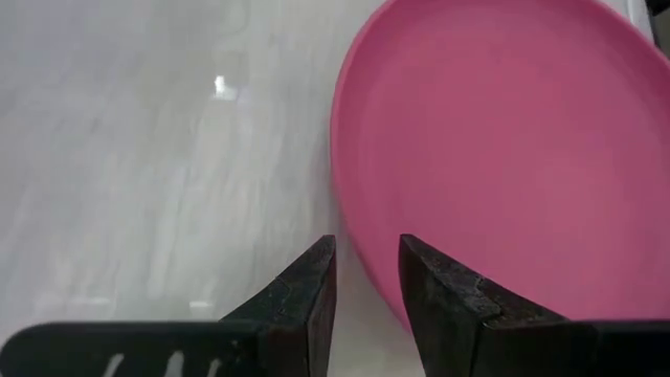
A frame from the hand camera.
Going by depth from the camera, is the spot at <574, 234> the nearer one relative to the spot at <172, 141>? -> Nope
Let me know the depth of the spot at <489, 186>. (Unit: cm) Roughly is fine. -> About 15 cm
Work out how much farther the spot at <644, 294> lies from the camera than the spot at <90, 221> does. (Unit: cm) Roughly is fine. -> About 3 cm
